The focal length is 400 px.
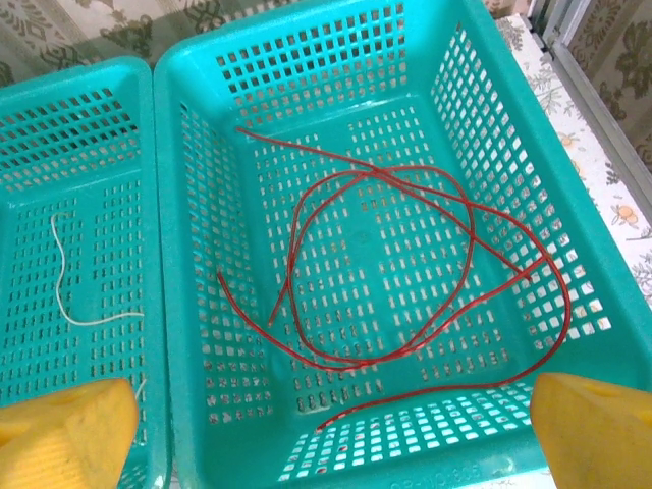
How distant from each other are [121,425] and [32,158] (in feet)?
1.350

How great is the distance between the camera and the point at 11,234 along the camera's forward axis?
41.2 cm

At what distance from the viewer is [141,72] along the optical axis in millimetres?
324

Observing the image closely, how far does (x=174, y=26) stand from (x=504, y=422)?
1.359 ft

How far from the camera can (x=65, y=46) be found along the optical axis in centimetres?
36.1

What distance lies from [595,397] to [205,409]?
0.209 metres

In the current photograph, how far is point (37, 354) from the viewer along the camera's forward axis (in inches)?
14.18

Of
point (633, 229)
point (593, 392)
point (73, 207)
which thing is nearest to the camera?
point (593, 392)

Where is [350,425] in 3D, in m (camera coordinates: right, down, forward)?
(0.016, 0.130, 0.284)

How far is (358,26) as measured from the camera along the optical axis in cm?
33.7

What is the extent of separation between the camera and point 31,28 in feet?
1.118

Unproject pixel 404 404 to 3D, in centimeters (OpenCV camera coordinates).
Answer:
(5.7, 12.0, 29.5)

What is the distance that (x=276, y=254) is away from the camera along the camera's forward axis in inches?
14.18

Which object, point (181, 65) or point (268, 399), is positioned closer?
point (268, 399)

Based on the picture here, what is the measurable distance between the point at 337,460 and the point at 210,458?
0.233ft

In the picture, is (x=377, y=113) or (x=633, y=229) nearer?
(x=633, y=229)

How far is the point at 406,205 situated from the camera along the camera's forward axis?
0.358 meters
